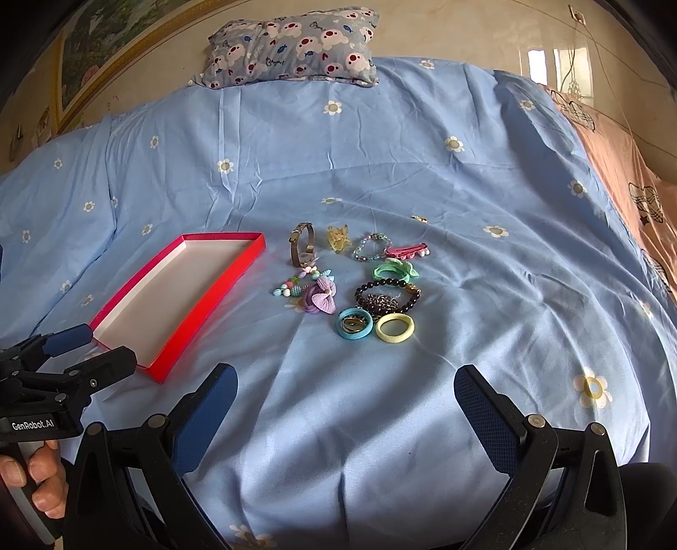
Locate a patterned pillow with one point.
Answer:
(292, 47)

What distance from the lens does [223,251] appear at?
1.405 feet

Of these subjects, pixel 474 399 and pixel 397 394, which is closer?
pixel 474 399

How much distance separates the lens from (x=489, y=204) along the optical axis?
466mm

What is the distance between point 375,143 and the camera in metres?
0.561

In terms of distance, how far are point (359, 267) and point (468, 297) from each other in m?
0.144

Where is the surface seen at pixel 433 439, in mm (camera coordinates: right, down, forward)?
(63, 104, 153)

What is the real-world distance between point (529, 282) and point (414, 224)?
0.197 metres

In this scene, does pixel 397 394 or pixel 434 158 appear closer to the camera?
pixel 397 394

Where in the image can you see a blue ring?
[354,324]

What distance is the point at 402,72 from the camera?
50.9cm

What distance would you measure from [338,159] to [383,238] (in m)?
0.321

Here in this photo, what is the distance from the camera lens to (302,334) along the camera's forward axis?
0.250m

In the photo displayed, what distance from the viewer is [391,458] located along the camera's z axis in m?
0.146

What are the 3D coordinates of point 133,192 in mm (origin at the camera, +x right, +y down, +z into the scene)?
(-723, -335, 629)

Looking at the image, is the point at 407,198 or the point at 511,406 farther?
the point at 407,198

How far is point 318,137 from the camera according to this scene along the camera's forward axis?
1.915 feet

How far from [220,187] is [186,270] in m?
0.321

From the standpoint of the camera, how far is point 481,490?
0.376 ft

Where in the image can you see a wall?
(464, 31)

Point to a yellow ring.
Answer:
(395, 328)

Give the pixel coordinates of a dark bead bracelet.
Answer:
(386, 296)
